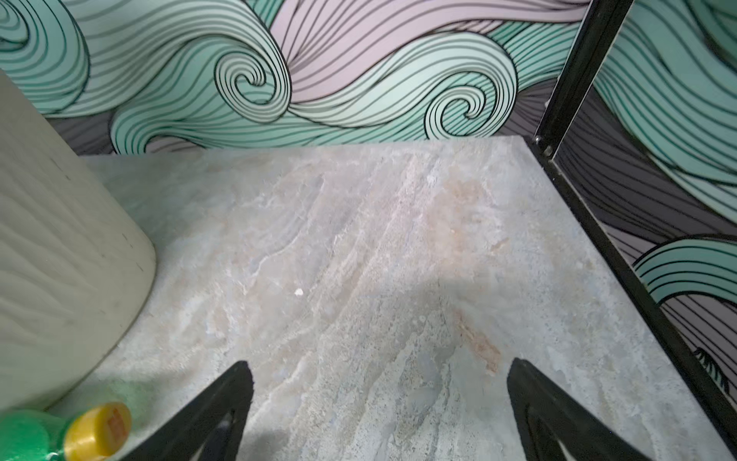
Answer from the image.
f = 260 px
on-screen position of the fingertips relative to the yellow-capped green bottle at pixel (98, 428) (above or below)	above
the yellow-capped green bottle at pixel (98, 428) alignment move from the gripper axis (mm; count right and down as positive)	-170, 86
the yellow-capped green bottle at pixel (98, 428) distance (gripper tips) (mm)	193
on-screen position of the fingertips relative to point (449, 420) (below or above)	above
